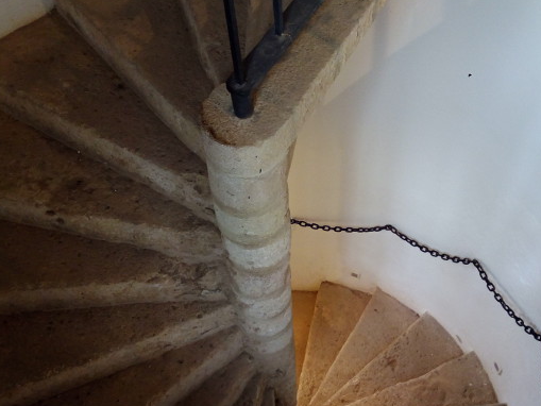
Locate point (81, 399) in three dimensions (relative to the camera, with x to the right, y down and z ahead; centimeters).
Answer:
(-89, 92, 300)

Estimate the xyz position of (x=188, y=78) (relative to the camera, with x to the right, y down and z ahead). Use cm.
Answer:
(-38, -57, 303)

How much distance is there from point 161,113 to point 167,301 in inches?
36.0

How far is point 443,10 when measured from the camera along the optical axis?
3594 mm

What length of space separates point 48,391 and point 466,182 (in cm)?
295

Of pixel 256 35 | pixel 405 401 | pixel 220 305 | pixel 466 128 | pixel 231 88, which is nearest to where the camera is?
pixel 231 88

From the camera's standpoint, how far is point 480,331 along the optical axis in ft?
16.3

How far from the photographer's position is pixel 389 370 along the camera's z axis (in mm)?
5307

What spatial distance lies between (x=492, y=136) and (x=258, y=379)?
80.7 inches

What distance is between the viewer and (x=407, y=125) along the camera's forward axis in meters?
4.36

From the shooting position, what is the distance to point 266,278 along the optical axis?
3.00 metres

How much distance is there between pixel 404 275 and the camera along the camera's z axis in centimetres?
557

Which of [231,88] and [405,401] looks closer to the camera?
[231,88]

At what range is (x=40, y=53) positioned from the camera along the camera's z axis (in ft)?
11.0

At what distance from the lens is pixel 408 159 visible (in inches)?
181

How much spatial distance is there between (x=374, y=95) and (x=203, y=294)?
74.1 inches

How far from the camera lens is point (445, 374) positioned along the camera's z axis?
5.14m

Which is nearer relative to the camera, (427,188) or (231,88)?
(231,88)

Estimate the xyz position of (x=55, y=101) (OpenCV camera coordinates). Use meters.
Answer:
(-1.02, -0.48, 3.15)

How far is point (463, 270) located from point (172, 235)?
2.76 m

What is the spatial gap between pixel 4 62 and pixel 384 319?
12.6 ft

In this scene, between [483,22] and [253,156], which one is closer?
[253,156]

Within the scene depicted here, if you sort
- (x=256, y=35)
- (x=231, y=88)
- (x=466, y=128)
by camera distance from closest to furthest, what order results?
1. (x=231, y=88)
2. (x=256, y=35)
3. (x=466, y=128)
